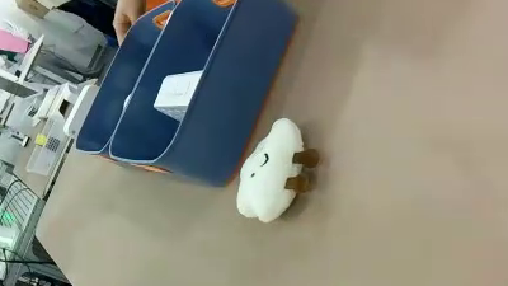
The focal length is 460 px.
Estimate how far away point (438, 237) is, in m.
0.30
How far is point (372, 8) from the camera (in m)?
0.45
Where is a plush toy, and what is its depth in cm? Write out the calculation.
Location: (271, 178)
Opposite edges: (245, 215), (301, 142)
Size in the image = sqrt((301 - 245)^2 + (215 - 142)^2) = 92 px
True size: about 8.8 cm
Depth = focal length * true size / size in the image = 460 * 8.8 / 92 = 44.0 cm
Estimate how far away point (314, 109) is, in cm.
47.0
